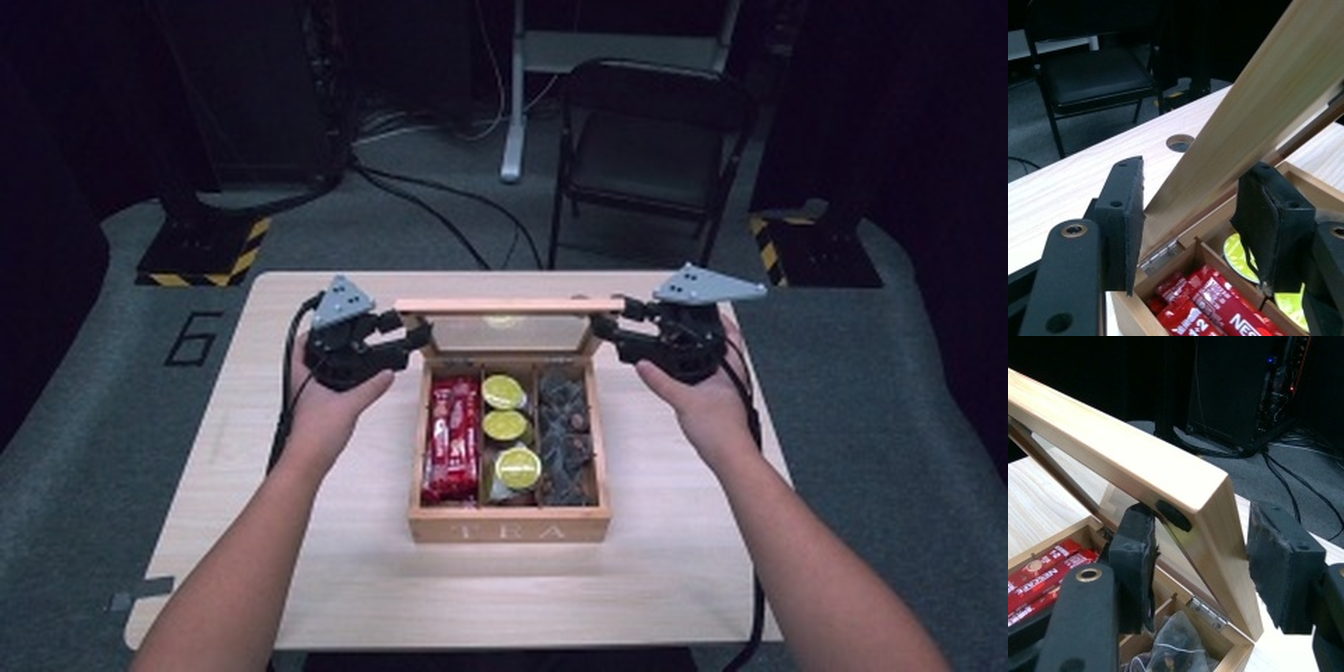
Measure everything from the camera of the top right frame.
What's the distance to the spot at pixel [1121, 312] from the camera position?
~22.6cm.
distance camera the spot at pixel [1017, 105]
~181.4cm.
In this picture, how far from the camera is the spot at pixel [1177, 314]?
~20.7cm.
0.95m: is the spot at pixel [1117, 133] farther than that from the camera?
Yes.
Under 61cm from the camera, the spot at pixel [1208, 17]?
No.
